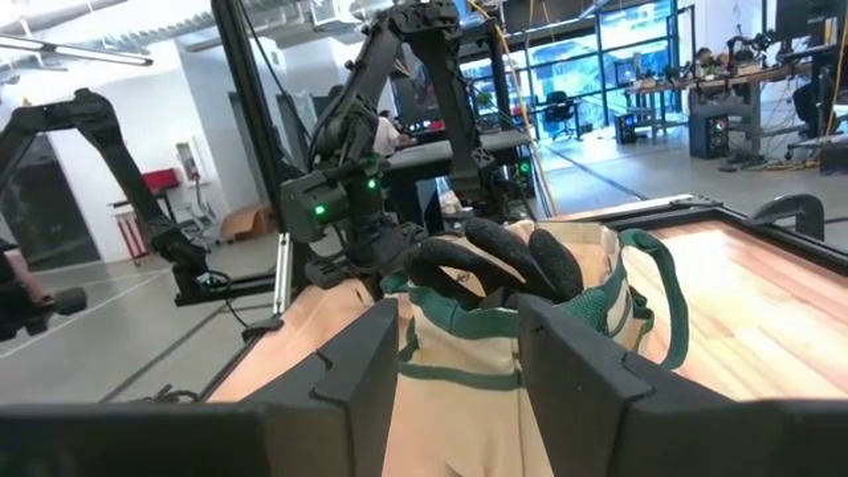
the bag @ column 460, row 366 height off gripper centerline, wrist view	0.10m down
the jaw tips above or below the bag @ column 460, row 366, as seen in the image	above
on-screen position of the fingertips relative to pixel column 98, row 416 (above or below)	above
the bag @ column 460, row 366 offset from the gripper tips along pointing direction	0.12m
